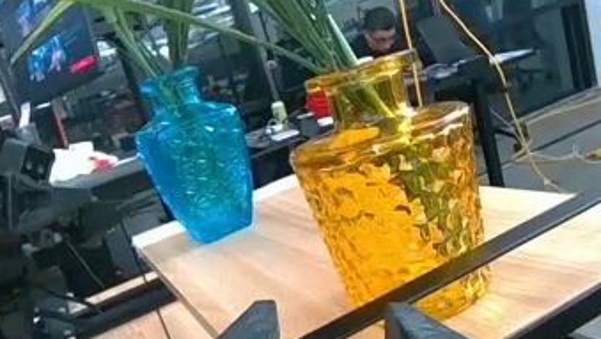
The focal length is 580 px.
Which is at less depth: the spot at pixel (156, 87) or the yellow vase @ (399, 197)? yellow vase @ (399, 197)
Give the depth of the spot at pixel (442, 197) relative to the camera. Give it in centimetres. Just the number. 22.2
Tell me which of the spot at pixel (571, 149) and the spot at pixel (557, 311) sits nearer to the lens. spot at pixel (557, 311)
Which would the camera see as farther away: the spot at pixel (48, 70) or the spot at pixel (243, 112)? spot at pixel (243, 112)
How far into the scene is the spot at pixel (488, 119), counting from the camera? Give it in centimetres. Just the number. 329.8
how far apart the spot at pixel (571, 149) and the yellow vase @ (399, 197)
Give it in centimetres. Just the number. 392.3
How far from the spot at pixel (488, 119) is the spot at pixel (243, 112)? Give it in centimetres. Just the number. 146.5
